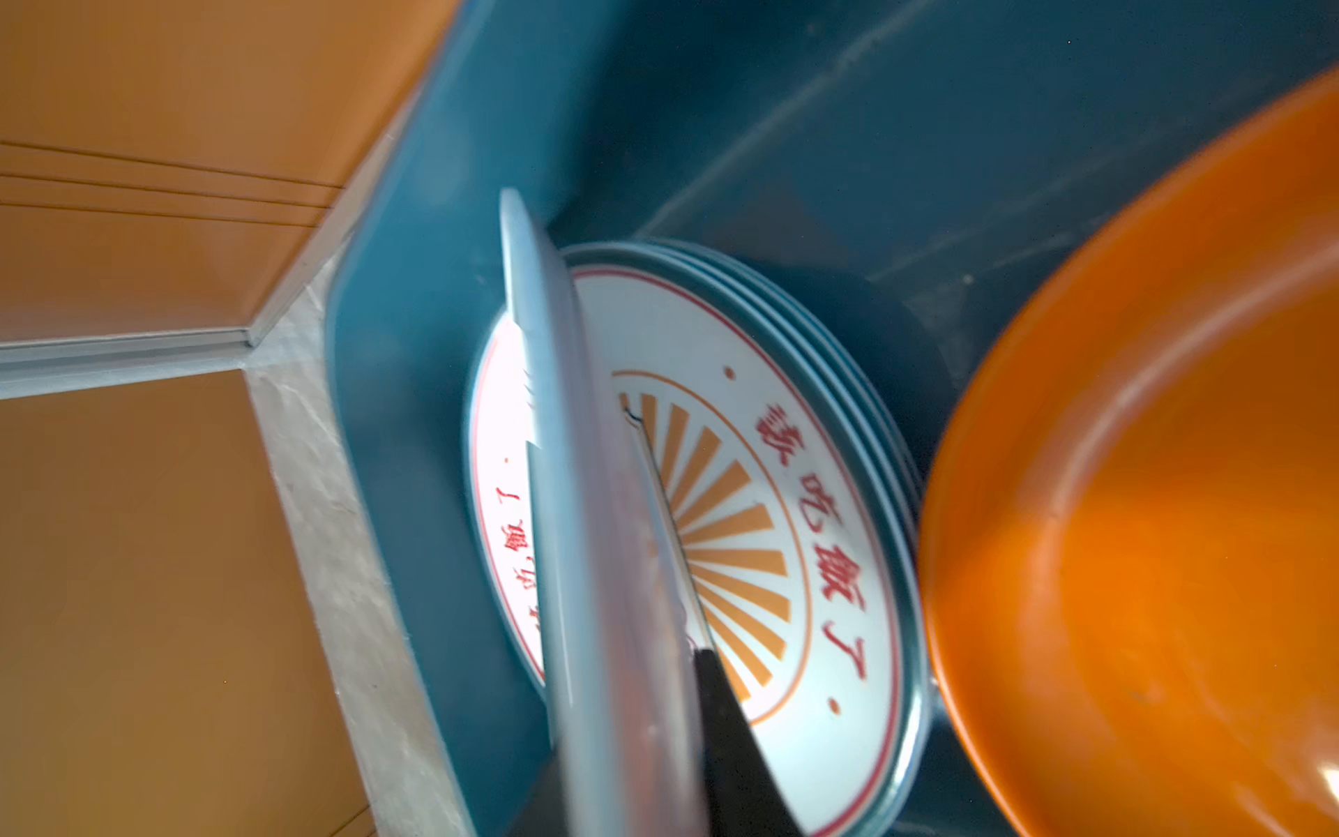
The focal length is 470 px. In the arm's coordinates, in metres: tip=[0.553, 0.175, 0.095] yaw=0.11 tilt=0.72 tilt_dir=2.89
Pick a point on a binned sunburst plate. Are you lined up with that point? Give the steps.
Binned sunburst plate: pixel (792, 533)
Where the gripper would land if it went straight down: (756, 567)
Gap right in the picture: about 0.011 m
Gap up in the picture: about 0.014 m
Picture right, in the arm's axes = (cos(yaw), sin(yaw)) = (cos(0.11), sin(0.11)) = (0.994, 0.110)
Picture up, in the arm's axes = (-sin(yaw), cos(yaw)) = (-0.110, 0.994)
Move = gap right * picture right + gap up * picture up = 0.011 * (0.994, 0.110) + 0.014 * (-0.110, 0.994) = (0.009, 0.015) m
New position = tip + move = (0.553, 0.175) + (0.009, 0.015) = (0.562, 0.190) m
Distance to move = sqrt(0.009^2 + 0.015^2) = 0.017 m
Lined up (within 0.02 m)? 0.017 < 0.02, so yes
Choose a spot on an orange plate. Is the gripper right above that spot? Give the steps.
Orange plate: pixel (1132, 524)
Where the gripper would land if it went straight down: (756, 567)
Gap right in the picture: about 0.070 m
Gap up in the picture: about 0.032 m
Picture right, in the arm's axes = (cos(yaw), sin(yaw)) = (cos(0.11), sin(0.11)) = (0.994, 0.110)
Picture up, in the arm's axes = (-sin(yaw), cos(yaw)) = (-0.110, 0.994)
Move = gap right * picture right + gap up * picture up = 0.070 * (0.994, 0.110) + 0.032 * (-0.110, 0.994) = (0.066, 0.040) m
New position = tip + move = (0.553, 0.175) + (0.066, 0.040) = (0.619, 0.215) m
Distance to move = sqrt(0.066^2 + 0.040^2) = 0.077 m
Lined up (within 0.02 m)? 0.077 >= 0.02, so no
